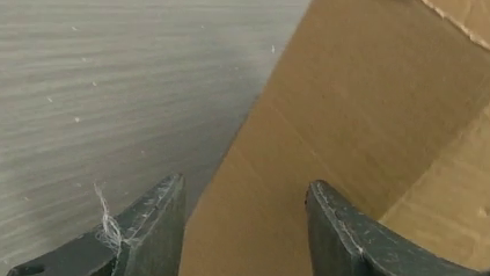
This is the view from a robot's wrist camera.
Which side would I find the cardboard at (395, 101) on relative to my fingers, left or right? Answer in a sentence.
The lateral correction needed for the cardboard at (395, 101) is to the right.
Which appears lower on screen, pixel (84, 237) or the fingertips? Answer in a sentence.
In the shot, pixel (84, 237) appears lower than the fingertips.
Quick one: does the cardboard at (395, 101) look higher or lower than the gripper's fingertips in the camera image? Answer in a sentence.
The cardboard at (395, 101) is higher in the camera image.
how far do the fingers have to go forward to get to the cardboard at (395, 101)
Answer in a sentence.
For the fingertips to be even with the cardboard at (395, 101), the arm must advance 1.1 centimetres.
